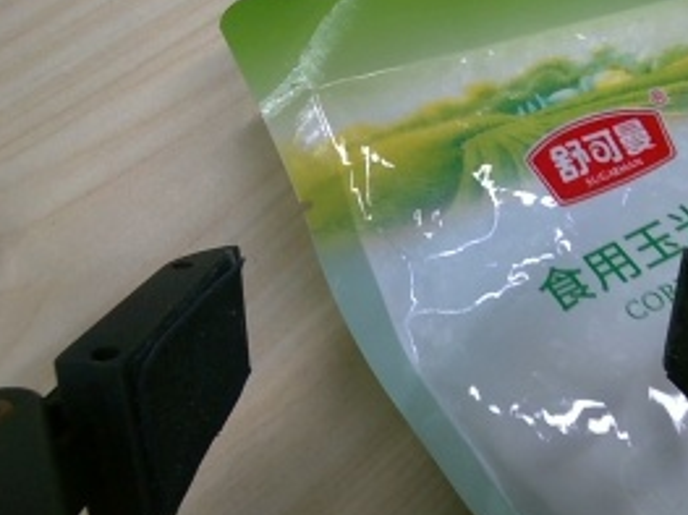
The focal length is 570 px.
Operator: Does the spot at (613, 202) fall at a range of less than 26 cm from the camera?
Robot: Yes.
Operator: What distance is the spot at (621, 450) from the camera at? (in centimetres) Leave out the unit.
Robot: 10.5
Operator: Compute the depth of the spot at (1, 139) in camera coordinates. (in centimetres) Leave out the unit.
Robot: 14.9
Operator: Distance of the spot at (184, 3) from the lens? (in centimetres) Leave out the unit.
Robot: 16.3
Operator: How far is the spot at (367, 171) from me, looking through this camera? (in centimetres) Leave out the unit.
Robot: 12.7
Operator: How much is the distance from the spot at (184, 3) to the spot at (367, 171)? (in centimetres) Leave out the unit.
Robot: 7.7
